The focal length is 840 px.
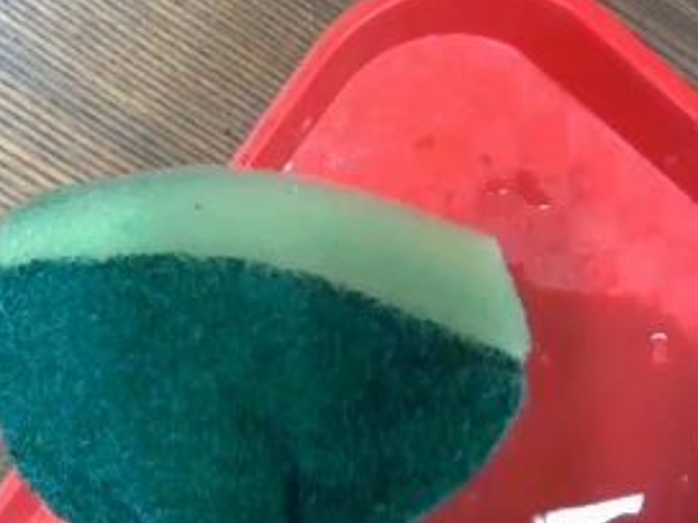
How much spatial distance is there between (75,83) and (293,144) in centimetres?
5.3

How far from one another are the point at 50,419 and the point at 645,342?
0.615 feet

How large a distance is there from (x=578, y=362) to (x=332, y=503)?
157mm

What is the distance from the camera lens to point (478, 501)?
0.235m

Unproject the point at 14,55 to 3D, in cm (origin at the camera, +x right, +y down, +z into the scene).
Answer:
(-7.8, -4.8, 18.6)

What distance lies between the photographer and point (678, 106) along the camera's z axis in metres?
0.209

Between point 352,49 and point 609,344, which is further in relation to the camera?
point 609,344

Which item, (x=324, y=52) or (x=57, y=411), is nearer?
(x=57, y=411)

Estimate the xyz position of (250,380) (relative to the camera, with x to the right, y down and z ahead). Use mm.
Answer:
(-10, 12, 85)

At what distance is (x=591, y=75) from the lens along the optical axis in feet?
0.690

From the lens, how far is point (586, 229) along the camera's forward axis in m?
0.226

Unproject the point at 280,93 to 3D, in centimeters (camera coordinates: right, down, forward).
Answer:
(-1.6, -3.7, 18.7)

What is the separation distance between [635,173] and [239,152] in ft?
0.341

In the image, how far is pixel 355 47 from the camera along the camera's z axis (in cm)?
19.4

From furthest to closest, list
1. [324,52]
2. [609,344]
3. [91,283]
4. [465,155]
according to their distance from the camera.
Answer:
[609,344] > [465,155] > [324,52] > [91,283]

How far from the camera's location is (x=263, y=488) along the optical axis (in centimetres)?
8.5

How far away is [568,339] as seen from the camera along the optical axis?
0.231 meters

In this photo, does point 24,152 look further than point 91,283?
Yes

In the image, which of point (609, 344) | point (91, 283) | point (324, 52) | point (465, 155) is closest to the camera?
point (91, 283)

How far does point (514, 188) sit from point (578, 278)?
31 millimetres

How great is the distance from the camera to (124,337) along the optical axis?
0.083m

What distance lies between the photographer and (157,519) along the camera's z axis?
0.272 ft
